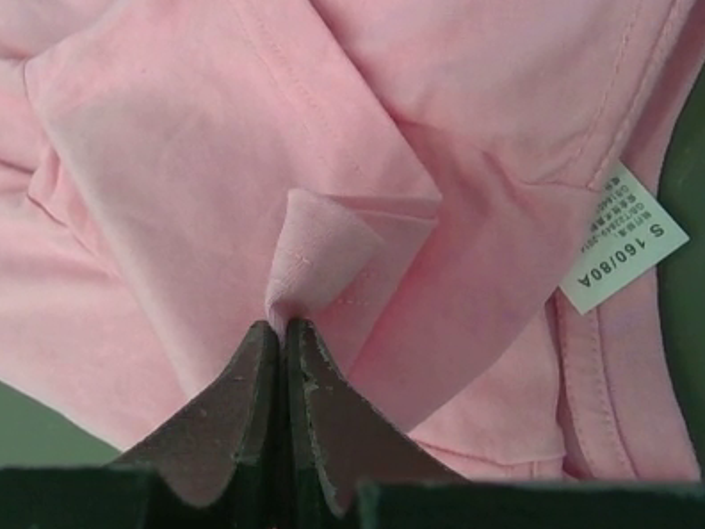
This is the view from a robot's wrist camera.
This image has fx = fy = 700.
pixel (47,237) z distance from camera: 11.1 inches
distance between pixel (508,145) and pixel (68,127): 6.2 inches
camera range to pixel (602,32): 6.6 inches
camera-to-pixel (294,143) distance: 8.1 inches
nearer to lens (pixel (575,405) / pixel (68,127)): Pixel (575,405)
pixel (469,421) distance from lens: 7.5 inches
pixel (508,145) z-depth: 7.1 inches
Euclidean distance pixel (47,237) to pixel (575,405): 8.4 inches
